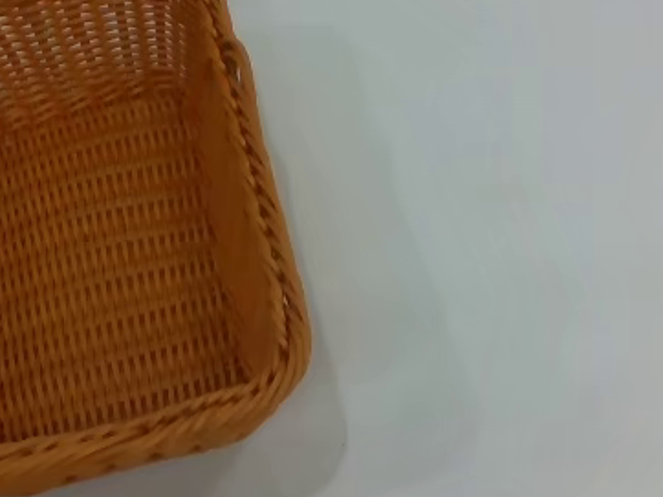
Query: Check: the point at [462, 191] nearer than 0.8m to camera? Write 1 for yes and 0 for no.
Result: 1
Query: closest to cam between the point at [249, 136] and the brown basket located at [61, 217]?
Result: The point at [249, 136].
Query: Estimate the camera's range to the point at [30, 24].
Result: 0.594m.
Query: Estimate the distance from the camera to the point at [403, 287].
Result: 0.557m.
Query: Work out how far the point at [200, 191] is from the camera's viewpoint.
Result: 0.591m.
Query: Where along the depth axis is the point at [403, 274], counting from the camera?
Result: 0.561m.
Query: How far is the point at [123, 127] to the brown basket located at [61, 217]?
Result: 0.067m.
